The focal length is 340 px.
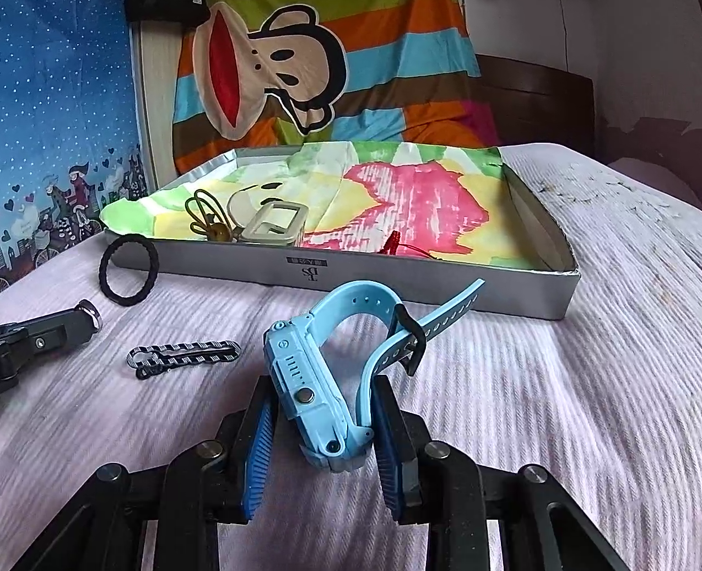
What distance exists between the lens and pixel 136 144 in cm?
96.4

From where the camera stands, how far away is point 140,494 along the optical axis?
5.6 cm

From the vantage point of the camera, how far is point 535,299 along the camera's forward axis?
17.7cm

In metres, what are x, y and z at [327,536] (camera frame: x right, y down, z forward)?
(-0.006, 0.086, 0.093)

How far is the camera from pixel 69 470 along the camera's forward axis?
0.087 metres

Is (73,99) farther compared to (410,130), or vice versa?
(410,130)

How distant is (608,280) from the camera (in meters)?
0.185

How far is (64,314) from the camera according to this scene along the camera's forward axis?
130 mm

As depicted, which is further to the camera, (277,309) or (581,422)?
(277,309)

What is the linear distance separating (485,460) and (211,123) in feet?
4.651

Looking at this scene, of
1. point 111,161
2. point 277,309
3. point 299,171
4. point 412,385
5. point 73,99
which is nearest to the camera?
point 412,385

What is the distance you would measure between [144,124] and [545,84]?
176.1 centimetres

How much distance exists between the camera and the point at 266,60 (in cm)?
117.6

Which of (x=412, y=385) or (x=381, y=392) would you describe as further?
(x=412, y=385)

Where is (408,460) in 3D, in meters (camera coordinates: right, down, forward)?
(0.015, 0.043, 0.074)

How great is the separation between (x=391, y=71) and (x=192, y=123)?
2.787 feet

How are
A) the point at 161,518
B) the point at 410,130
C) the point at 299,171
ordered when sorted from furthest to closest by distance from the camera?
the point at 410,130
the point at 299,171
the point at 161,518

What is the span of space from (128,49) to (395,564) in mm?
1435

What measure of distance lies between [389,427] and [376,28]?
1.602m

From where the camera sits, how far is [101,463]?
0.317ft

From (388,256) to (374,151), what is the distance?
0.819 ft

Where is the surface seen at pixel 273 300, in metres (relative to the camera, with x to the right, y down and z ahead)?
(-0.045, 0.009, 0.194)

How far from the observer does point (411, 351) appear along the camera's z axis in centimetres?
12.8
